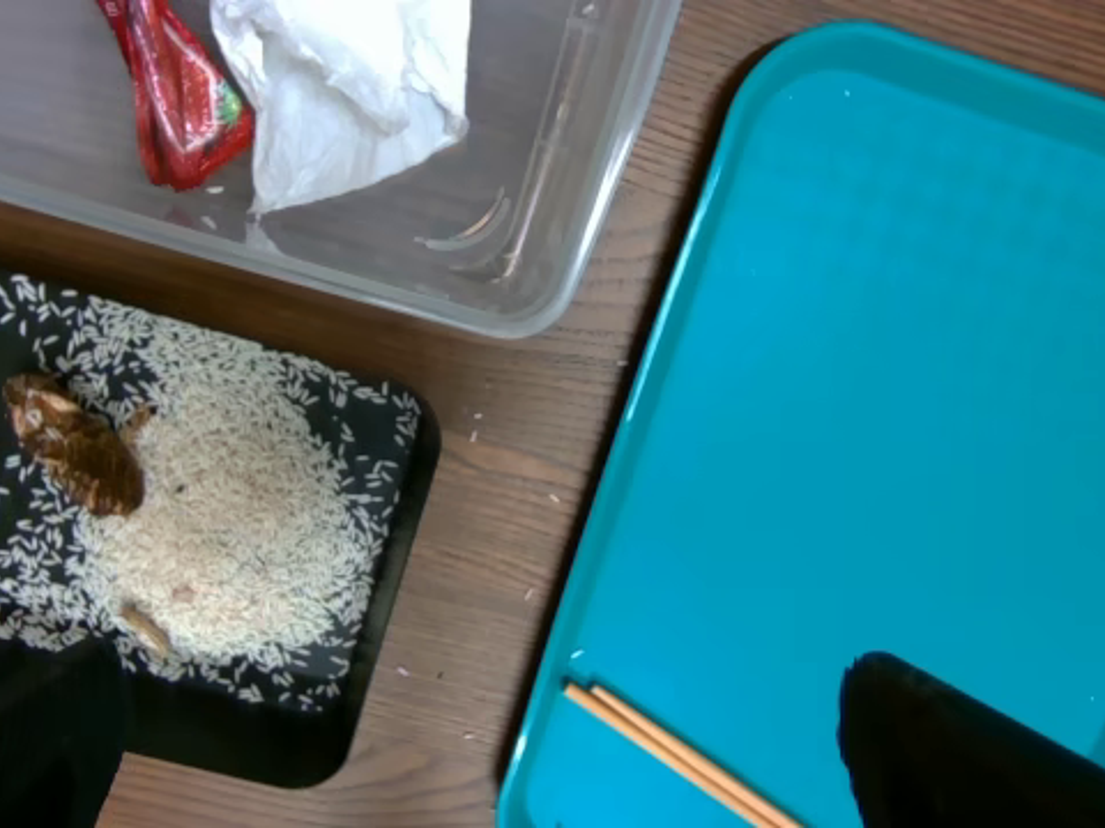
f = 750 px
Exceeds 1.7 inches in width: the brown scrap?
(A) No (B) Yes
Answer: A
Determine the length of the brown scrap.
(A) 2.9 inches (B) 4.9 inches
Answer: A
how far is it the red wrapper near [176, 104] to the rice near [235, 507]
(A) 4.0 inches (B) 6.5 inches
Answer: B
